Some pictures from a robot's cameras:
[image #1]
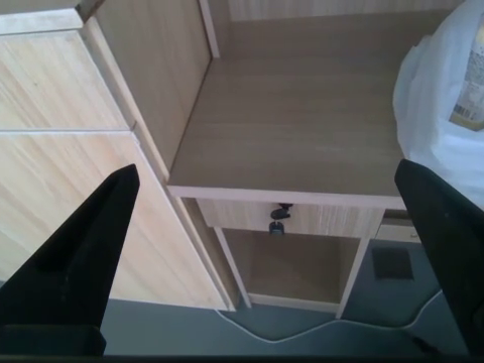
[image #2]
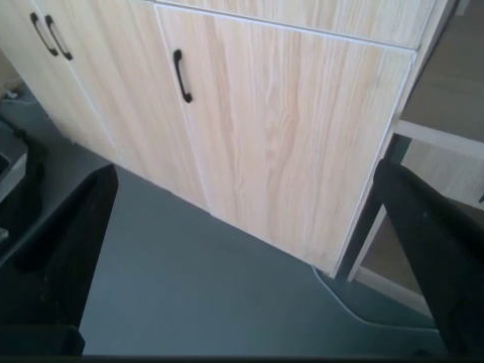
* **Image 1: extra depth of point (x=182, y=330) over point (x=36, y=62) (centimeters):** 66.6
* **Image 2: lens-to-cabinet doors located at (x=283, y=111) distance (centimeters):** 60.8
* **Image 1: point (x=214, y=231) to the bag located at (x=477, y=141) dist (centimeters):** 48.3
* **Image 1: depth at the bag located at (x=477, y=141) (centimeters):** 33.3
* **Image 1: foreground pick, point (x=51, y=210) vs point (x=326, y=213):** point (x=326, y=213)
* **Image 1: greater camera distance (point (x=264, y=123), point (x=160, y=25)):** point (x=264, y=123)
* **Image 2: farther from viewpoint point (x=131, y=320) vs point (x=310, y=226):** point (x=131, y=320)
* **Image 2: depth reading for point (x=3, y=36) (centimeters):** 94.4
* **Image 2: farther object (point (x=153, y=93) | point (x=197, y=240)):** point (x=197, y=240)
